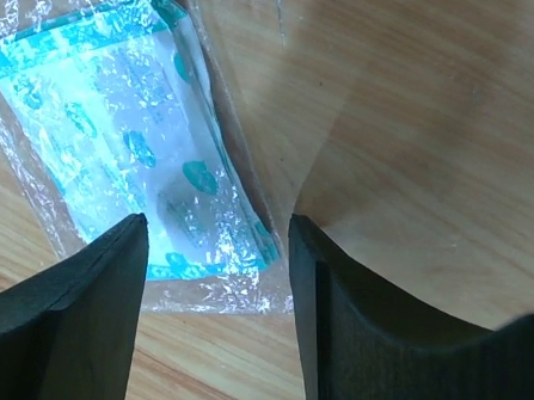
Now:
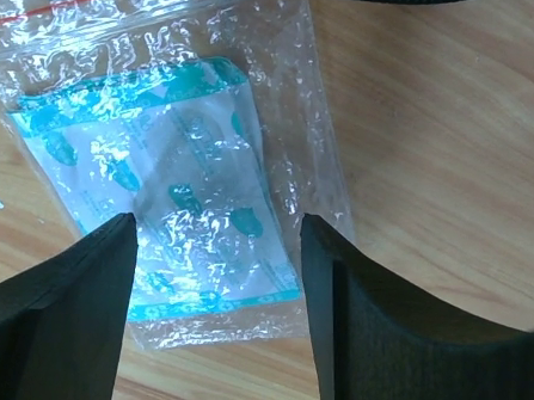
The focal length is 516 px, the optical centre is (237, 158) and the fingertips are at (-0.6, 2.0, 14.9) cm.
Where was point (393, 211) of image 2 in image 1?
[477, 210]
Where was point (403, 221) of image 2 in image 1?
[489, 222]
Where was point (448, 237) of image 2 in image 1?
out of view
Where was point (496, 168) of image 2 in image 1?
out of view
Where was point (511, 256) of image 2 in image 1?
out of view
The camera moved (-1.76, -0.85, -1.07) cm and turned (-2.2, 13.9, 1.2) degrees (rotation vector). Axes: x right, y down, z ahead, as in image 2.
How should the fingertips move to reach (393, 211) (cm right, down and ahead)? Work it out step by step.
Same point in image 1: (477, 210)
Lens distortion: small
Without the rotation = (477, 210) rotated by (2.2, -13.9, -1.2) degrees = (338, 183)
Shift in x = 338 - 393 = -55 px
Pixels from centre = 338 - 237 = 101 px
Depth = (focal length * move right - pixels from centre * move ahead) / shift = (516 * (-1.76) - 101 * (-1.07)) / (-55) = (-908.16 - (-108.07)) / (-55) = -800.09 / (-55) = 14.5 cm
Right of the camera = (x - centre x) * depth / focal length = (393 - 237) * 14.5 / 516 = 4.4 cm
Down from the camera = (y - centre y) * depth / focal length = (211 - 158) * 14.5 / 516 = 1.5 cm
From the fingertips = (right, down, depth) - fingertips = (4.4, 1.5, 14.5) - (-0.6, 2.0, 14.9) = (5.0, -0.5, -0.4) cm
Between the fingers? maybe
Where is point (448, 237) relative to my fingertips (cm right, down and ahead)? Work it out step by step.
Same point in image 1: out of view, so can't triangulate
Depth ~ 15.5 cm
Right of the camera = (x - centre x) * depth / focal length = (448 - 237) * 15.5 / 516 = 6.3 cm
Down from the camera = (y - centre y) * depth / focal length = (237 - 158) * 15.5 / 516 = 2.4 cm
From the fingertips = (right, down, depth) - fingertips = (6.3, 2.4, 15.5) - (-0.6, 2.0, 14.9) = (6.9, 0.4, 0.6) cm
Between the fingers? no
